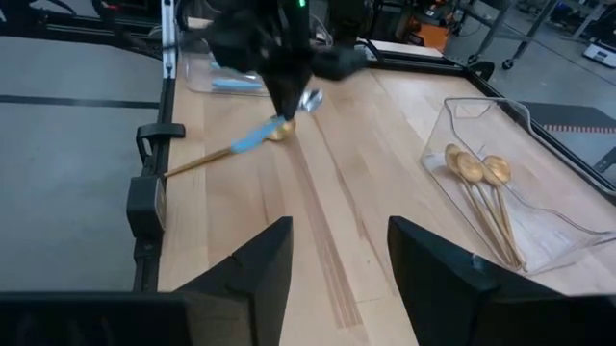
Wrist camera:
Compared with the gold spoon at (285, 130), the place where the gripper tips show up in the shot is lower.
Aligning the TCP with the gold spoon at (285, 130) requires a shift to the left.
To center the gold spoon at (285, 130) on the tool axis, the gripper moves 1.9 inches to the left and 1.8 inches down.
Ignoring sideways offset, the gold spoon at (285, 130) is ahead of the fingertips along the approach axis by 14.2 inches.
